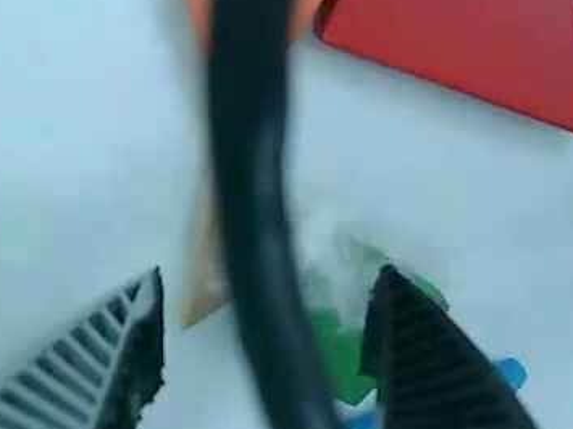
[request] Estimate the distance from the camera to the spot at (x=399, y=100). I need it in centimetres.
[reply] 15.8 centimeters.
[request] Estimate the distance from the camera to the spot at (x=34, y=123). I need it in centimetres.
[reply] 14.7 centimeters.
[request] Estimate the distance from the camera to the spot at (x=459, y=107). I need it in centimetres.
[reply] 16.1 centimeters.
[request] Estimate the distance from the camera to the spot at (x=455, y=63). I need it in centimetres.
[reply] 14.7 centimeters.
